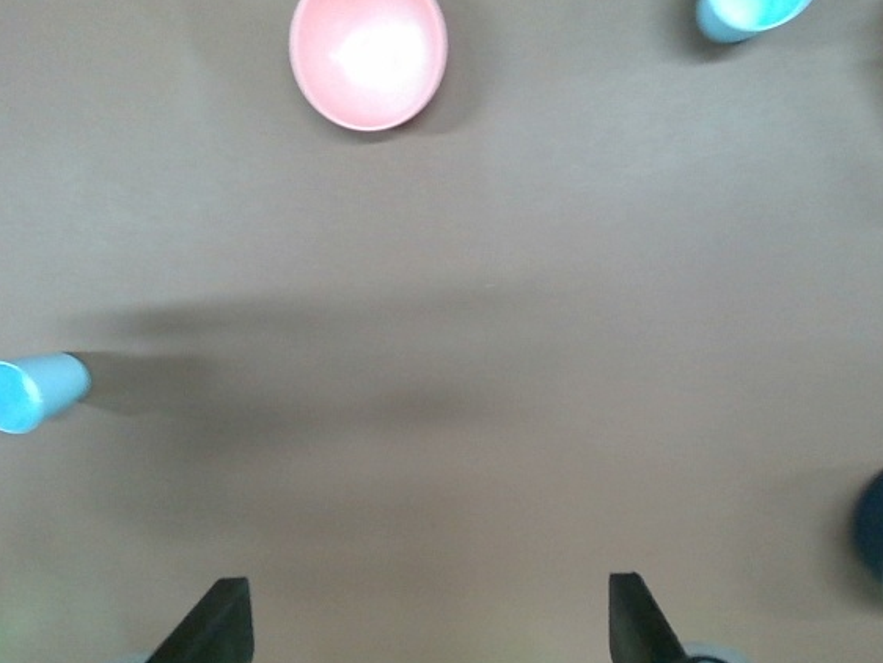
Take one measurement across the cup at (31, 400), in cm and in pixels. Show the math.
True size: about 7.6 cm
Opposite edges: (27, 356), (35, 428)
Size in the image = sqrt((35 - 27)^2 + (428 - 356)^2) = 72 px
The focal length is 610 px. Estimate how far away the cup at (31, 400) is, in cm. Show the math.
Depth = focal length * true size / size in the image = 610 * 7.6 / 72 = 64.4 cm
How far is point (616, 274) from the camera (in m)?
0.585
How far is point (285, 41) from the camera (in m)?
0.574
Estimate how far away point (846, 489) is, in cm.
60.7
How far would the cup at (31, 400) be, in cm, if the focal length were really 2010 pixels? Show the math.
Depth = focal length * true size / size in the image = 2010 * 7.6 / 72 = 212.2 cm
